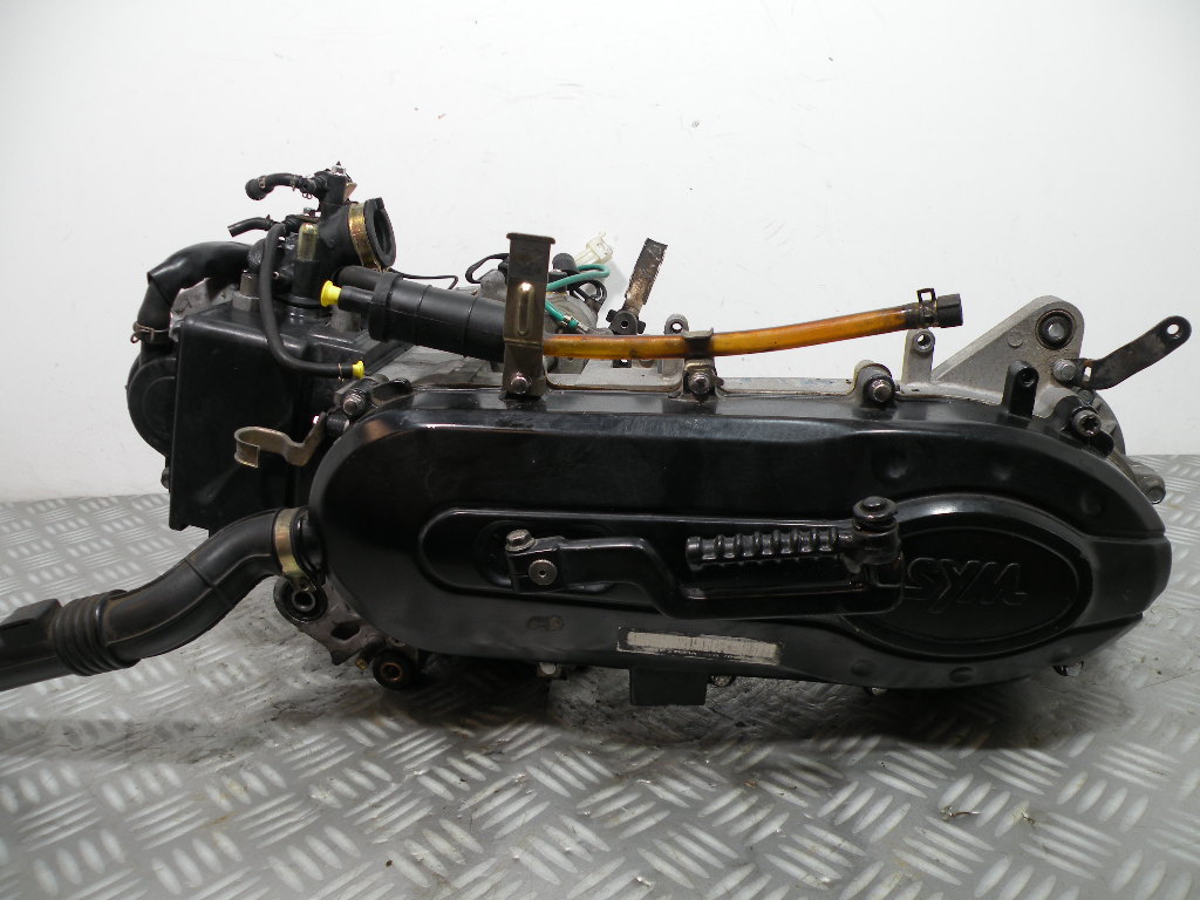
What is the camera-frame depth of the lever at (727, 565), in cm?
46.9
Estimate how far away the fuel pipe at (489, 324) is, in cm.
50.2
